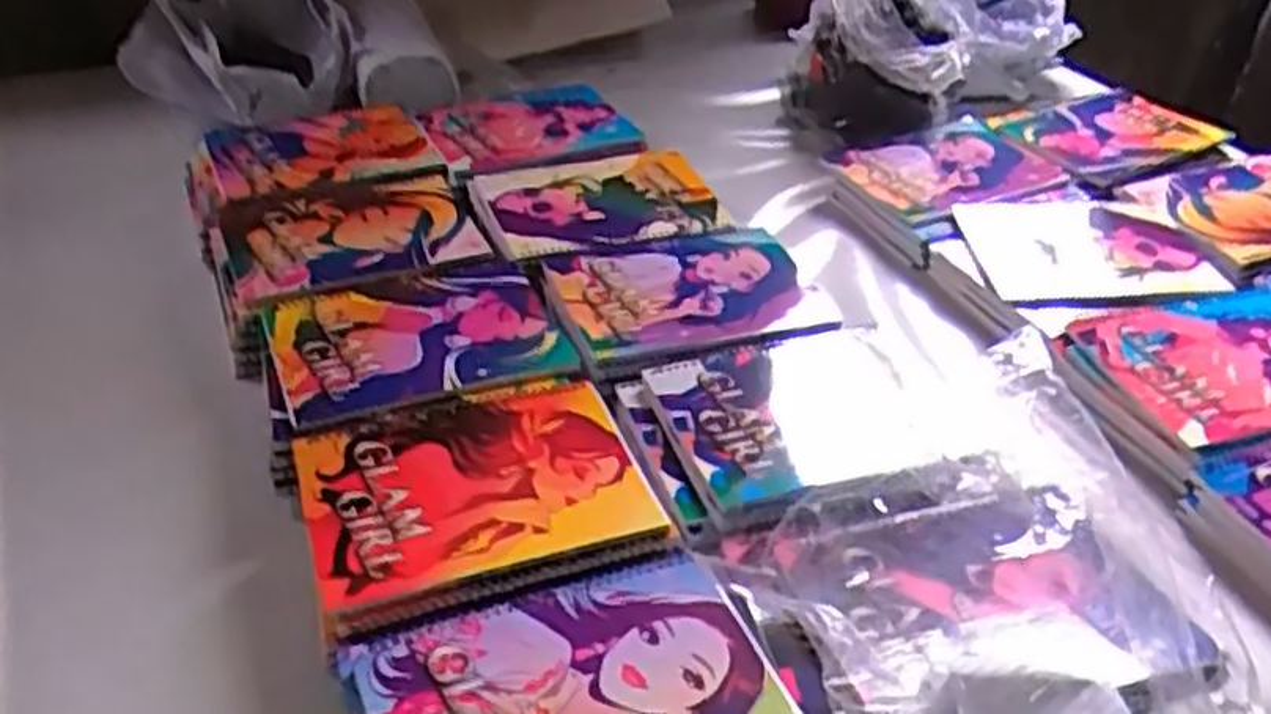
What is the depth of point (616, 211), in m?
0.954
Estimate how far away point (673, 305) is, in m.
0.850
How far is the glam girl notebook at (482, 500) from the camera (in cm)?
66.5
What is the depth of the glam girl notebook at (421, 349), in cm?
79.4
